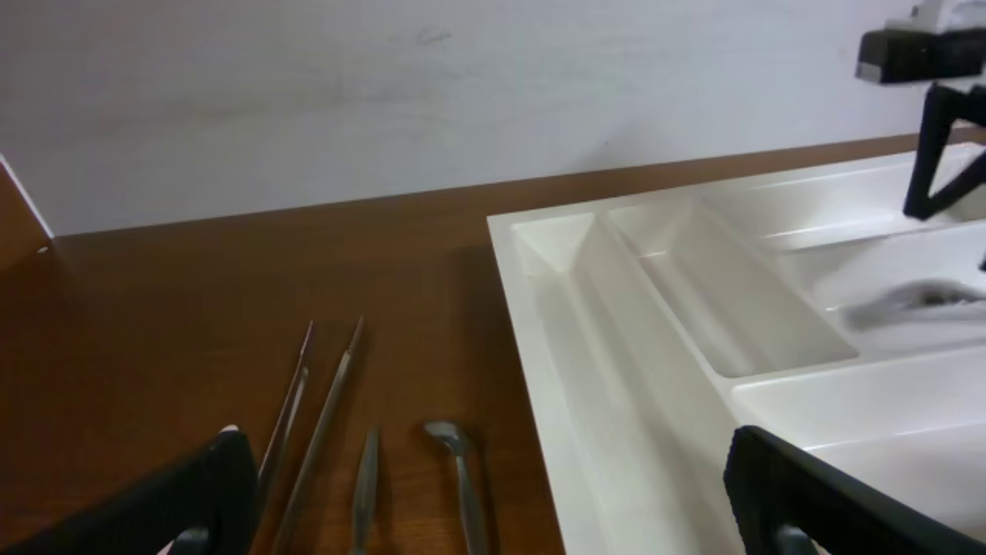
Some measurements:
How far forward must the end effector still travel before its fingertips come level with the duller grey steel spoon at (447,432)? Report lengths in cm.
Estimated 15.8 cm.
Could you tell me how far to the left or right the duller grey steel spoon at (447,432) is from the fingers? Report lengths in cm.
Roughly 2.8 cm to the left.
